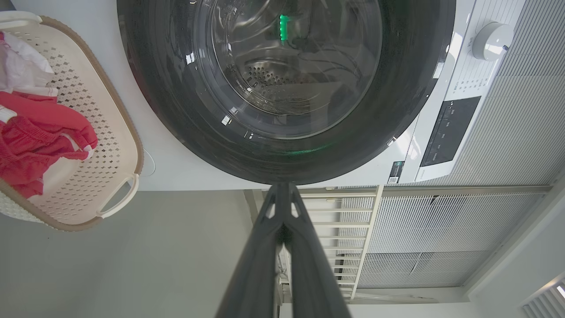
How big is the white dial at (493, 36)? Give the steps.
Real span ≈ 5.3 cm
Endpoints: (486, 60), (498, 22)
Span in pixels = √((498 − 486)² + (60 − 22)²) = 40 px
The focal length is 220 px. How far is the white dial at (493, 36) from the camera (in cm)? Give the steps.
Distance = focal length × real span ÷ span in pixels = 220 × 5.3 ÷ 40 = 29.1 cm
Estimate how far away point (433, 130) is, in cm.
38.1
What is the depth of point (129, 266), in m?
0.590
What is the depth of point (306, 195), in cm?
160.3
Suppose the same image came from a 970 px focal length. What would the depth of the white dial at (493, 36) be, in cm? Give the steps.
Distance = focal length × real span ÷ span in pixels = 970 × 5.3 ÷ 40 = 128.5 cm
